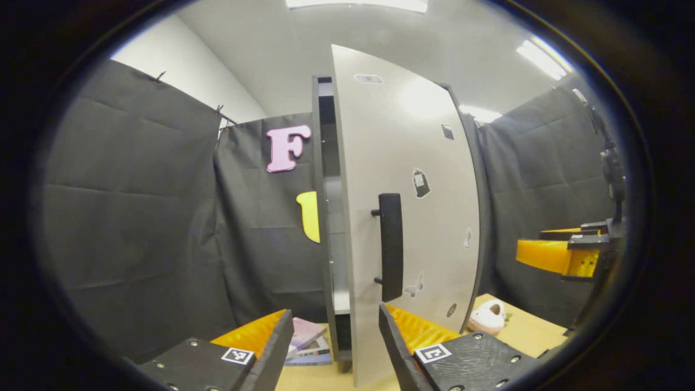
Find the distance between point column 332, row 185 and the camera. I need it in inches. Estimated at 28.0 in.
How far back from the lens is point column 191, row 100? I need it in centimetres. I'd estimate 78.3 cm.
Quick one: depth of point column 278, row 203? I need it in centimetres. 103.1 cm from the camera.
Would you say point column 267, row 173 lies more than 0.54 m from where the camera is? Yep
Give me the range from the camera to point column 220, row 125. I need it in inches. Estimated at 44.5 in.
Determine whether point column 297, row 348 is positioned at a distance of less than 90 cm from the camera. Yep
